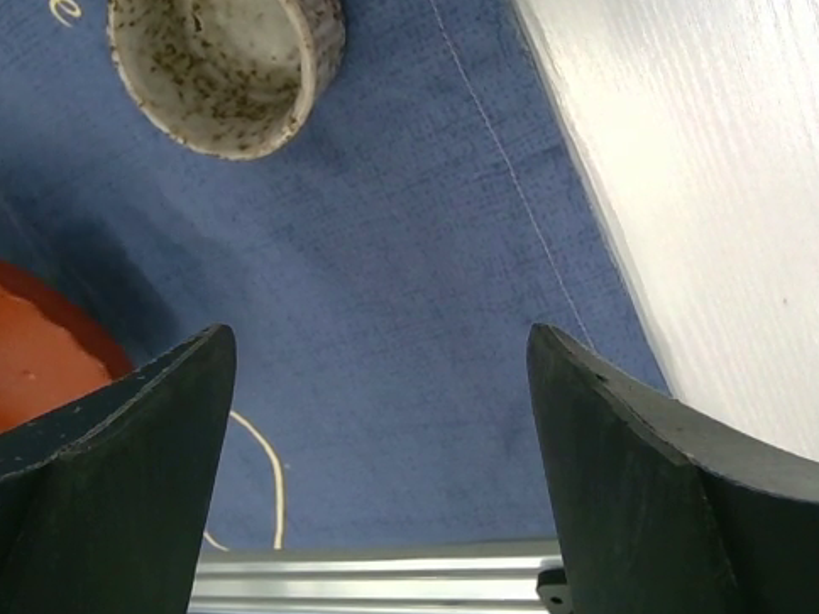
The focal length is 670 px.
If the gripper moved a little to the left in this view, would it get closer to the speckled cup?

yes

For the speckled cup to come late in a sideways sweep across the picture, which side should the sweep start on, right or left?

right

